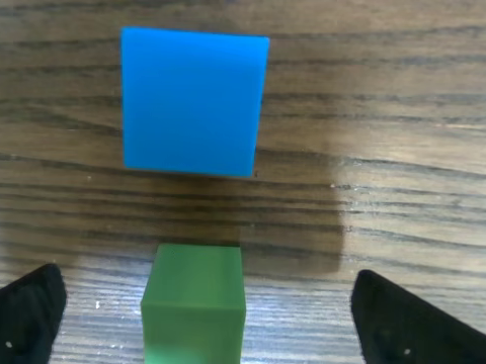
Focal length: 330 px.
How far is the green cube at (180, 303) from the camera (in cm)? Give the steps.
Actual size ≈ 2.5 cm
Opposite edges: (141, 303), (244, 303)
Apparent size = 244 - 141 = 103 px
Depth = focal length * actual size / apparent size = 330 * 2.5 / 103 = 8.0 cm
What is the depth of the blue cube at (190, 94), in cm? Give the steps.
Actual size ≈ 2.7 cm
Opposite edges: (185, 171), (195, 33)
Apparent size = sqrt((195 - 185)^2 + (171 - 33)^2) = 138 px
Depth = focal length * actual size / apparent size = 330 * 2.7 / 138 = 6.5 cm
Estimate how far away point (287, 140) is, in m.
0.091
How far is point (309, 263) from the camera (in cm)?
10.6
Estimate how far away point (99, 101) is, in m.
0.089
